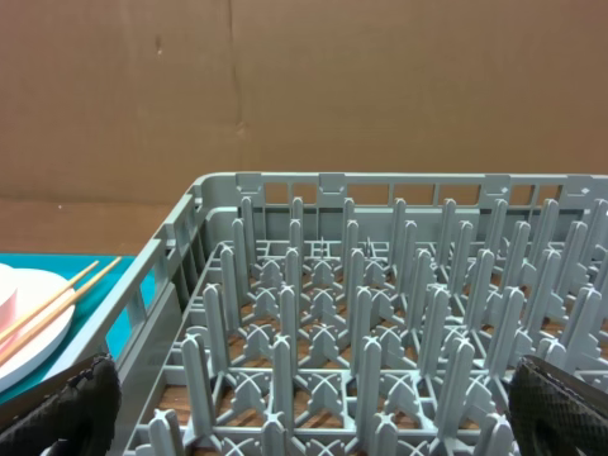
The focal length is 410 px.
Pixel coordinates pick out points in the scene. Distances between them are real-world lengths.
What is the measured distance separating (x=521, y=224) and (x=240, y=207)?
299 mm

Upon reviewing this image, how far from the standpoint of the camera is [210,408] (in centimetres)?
26.1

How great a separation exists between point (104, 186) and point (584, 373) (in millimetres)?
651

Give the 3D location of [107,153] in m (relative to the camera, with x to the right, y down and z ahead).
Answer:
(-0.296, -0.112, 0.622)

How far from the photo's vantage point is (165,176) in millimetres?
631

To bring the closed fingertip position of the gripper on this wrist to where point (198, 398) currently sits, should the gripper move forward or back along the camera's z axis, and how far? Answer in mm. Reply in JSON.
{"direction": "forward", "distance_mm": 154}

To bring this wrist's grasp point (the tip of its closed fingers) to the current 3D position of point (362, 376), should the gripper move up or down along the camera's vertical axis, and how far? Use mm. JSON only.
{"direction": "down", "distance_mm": 55}

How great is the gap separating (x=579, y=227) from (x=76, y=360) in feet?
1.538

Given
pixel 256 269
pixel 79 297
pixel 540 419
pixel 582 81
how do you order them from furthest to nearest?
pixel 582 81 → pixel 256 269 → pixel 79 297 → pixel 540 419

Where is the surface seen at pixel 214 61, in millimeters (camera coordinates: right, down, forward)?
(-119, -223, 551)

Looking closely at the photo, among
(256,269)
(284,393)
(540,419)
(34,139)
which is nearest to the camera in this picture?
(540,419)

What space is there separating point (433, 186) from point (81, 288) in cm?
38.5

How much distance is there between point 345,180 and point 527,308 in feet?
0.731

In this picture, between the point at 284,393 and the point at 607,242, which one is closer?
the point at 284,393

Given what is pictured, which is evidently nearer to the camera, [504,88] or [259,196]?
[259,196]

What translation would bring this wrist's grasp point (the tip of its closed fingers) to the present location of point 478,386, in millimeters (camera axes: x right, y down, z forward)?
(115, 72, 178)

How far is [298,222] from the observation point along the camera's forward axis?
44.0cm

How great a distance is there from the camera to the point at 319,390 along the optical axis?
292 mm

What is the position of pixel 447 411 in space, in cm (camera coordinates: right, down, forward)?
(8.9, 11.3, 25.1)

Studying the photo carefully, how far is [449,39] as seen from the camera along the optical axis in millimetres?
517

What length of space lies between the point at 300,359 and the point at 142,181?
0.426 meters

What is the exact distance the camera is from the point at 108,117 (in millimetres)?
597

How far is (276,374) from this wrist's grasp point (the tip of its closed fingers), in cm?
15.7

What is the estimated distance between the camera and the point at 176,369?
316mm

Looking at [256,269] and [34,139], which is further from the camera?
[34,139]

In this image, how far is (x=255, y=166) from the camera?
2.008 feet

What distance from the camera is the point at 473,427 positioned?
27.6 centimetres
